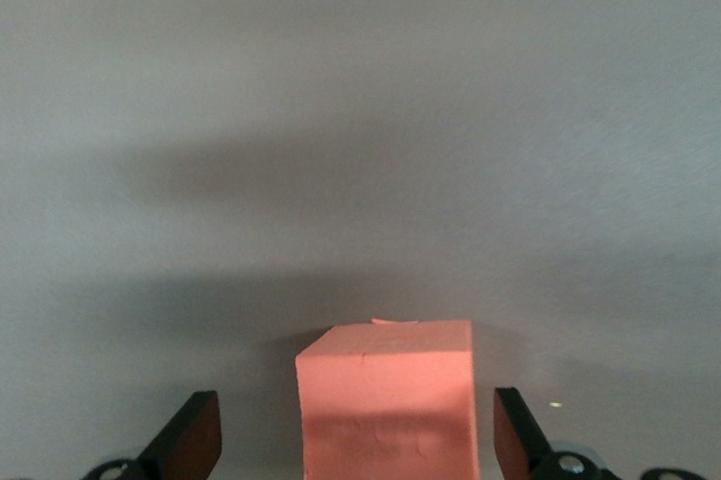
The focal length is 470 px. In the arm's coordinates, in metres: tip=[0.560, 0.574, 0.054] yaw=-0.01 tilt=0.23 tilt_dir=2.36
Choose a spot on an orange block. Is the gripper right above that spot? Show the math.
Orange block: pixel (386, 416)
Where the gripper would land: (357, 396)
Gap right in the picture ~ 0.011 m
Gap up in the picture ~ -0.005 m
Picture right, in the arm's axes = (cos(yaw), sin(yaw)) = (cos(-0.01), sin(-0.01)) = (1.000, -0.010)
Picture up, in the arm's axes = (-sin(yaw), cos(yaw)) = (0.010, 1.000)
Move = gap right * picture right + gap up * picture up = 0.011 * (1.000, -0.010) + (-0.005) * (0.010, 1.000) = (0.011, -0.005) m
Goal = tip + move = (0.560, 0.574) + (0.011, -0.005) = (0.571, 0.569) m
Length of the move = sqrt(0.011**2 + (-0.005)**2) = 0.012 m
Lined up (within 0.02 m)? 0.012 < 0.02, so yes
